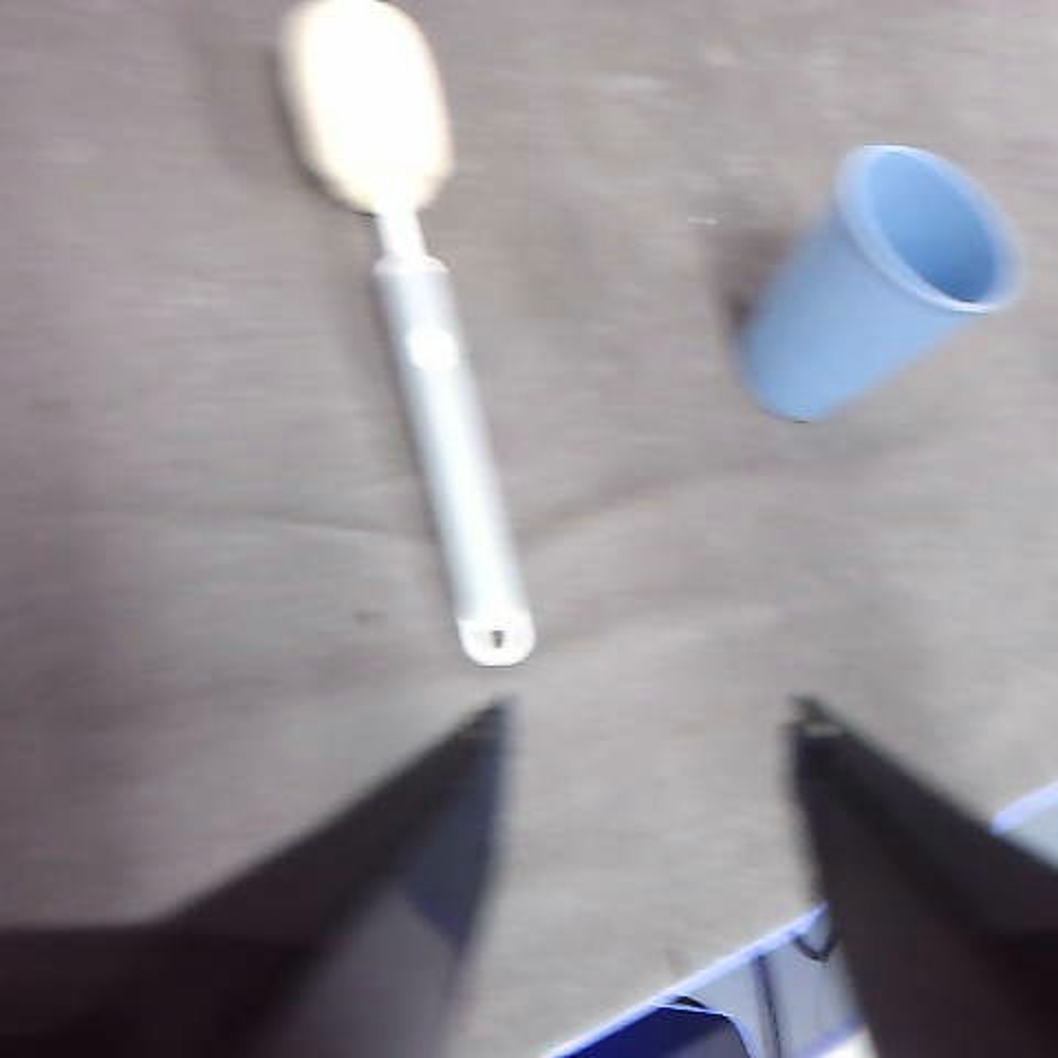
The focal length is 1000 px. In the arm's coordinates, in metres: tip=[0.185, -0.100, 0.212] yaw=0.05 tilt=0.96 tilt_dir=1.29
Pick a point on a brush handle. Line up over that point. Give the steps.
Brush handle: pixel (437, 375)
Where the gripper would land: (361, 949)
Gap right in the picture ≈ -0.004 m
Gap up in the picture ≈ 0.193 m
Picture right, in the arm's axes = (cos(yaw), sin(yaw)) = (cos(0.05), sin(0.05)) = (0.999, 0.050)
Picture up, in the arm's axes = (-sin(yaw), cos(yaw)) = (-0.050, 0.999)
Move = gap right × picture right + gap up × picture up = -0.004 × (0.999, 0.050) + 0.193 × (-0.050, 0.999) = (-0.014, 0.193) m
Target = tip + move = (0.185, -0.100) + (-0.014, 0.193) = (0.171, 0.093) m
Length of the move = √((-0.014)² + 0.193²) = 0.194 m
Lined up before the move (within 0.02 m)? 0.194 ≥ 0.02, so no
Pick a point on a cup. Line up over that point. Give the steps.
Cup: pixel (891, 307)
Where the gripper would land: (361, 949)
Gap right in the picture ≈ 0.156 m
Gap up in the picture ≈ 0.232 m
Picture right, in the arm's axes = (cos(yaw), sin(yaw)) = (cos(0.05), sin(0.05)) = (0.999, 0.050)
Picture up, in the arm's axes = (-sin(yaw), cos(yaw)) = (-0.050, 0.999)
Move = gap right × picture right + gap up × picture up = 0.156 × (0.999, 0.050) + 0.232 × (-0.050, 0.999) = (0.144, 0.240) m
Target = tip + move = (0.185, -0.100) + (0.144, 0.240) = (0.329, 0.140) m
Length of the move = √(0.144² + 0.240²) = 0.280 m
Lined up before the move (within 0.02 m)? 0.280 ≥ 0.02, so no
